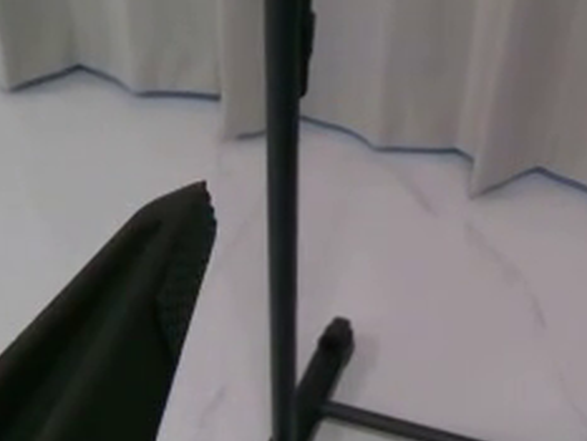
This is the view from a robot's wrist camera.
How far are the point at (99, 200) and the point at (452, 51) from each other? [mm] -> 564 millimeters
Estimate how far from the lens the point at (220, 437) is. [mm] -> 932 millimeters
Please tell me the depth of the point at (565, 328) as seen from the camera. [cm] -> 106.0 centimeters
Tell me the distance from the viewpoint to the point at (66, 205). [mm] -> 1247 millimeters
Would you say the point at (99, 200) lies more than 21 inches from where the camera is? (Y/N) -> Y
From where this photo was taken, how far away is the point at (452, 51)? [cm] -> 123.1 centimeters
